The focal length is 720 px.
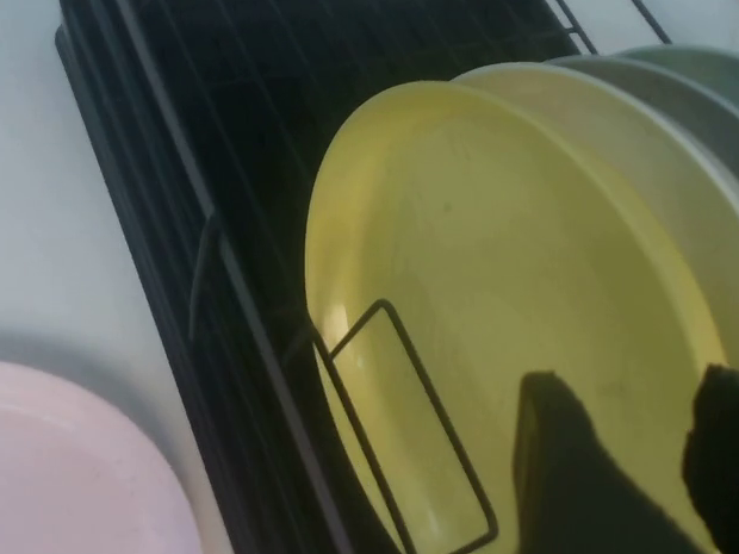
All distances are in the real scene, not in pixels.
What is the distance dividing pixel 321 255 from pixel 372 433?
75mm

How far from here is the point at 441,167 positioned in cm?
23.7

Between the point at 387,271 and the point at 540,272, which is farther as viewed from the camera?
the point at 387,271

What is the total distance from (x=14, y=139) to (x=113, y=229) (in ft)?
0.226

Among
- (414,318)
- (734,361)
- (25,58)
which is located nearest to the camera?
(734,361)

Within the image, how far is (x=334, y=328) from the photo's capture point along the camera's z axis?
299mm

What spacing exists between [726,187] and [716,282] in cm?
2.3

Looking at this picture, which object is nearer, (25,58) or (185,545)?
(185,545)

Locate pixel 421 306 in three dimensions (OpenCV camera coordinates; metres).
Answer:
(0.019, 0.011, 0.261)

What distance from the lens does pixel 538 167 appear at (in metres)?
0.200

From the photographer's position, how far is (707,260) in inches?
6.95

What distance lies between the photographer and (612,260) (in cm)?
18.8

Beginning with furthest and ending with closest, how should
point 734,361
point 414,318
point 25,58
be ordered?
point 25,58
point 414,318
point 734,361

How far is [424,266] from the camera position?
257 millimetres

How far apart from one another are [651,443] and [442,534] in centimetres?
10.2

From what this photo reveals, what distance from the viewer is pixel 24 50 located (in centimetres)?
38.4

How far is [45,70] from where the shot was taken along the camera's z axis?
38.2 centimetres

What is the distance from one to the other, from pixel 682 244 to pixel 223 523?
0.693 ft

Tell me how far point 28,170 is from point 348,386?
0.192m

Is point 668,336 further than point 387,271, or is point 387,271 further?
point 387,271

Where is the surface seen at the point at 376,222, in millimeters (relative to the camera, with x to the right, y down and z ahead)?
(2, -21, 274)

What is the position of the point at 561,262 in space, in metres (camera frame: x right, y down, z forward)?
(0.054, -0.004, 0.205)

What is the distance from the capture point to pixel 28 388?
28.9 cm
